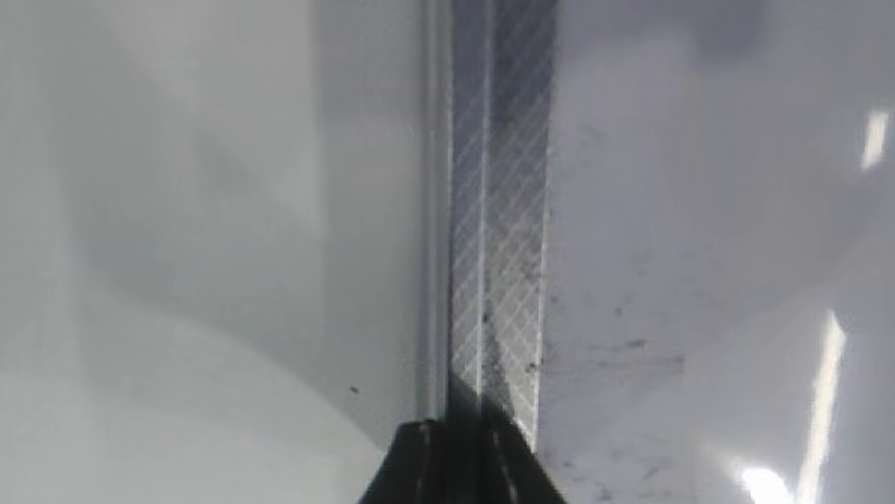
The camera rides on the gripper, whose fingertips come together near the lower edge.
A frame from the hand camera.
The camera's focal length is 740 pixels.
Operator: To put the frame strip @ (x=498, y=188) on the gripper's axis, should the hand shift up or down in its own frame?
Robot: Up
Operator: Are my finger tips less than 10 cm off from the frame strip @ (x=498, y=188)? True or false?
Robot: True
